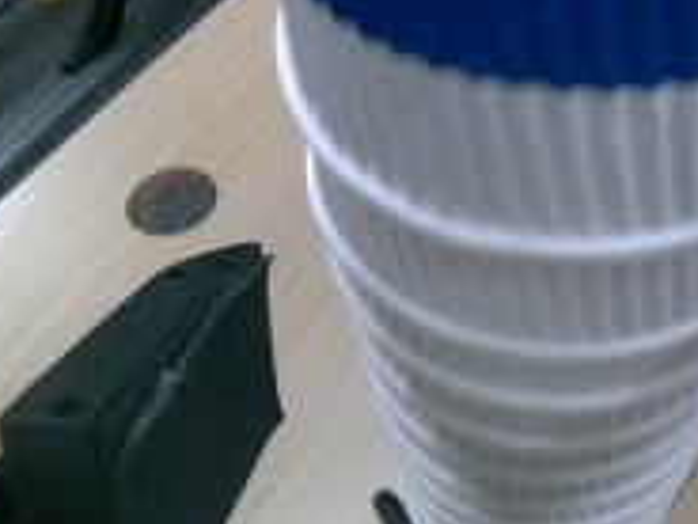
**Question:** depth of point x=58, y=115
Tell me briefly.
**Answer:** Close to 149.2cm.

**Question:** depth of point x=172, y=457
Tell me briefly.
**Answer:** Close to 7.5cm.

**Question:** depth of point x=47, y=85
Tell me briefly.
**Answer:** Close to 152.7cm.

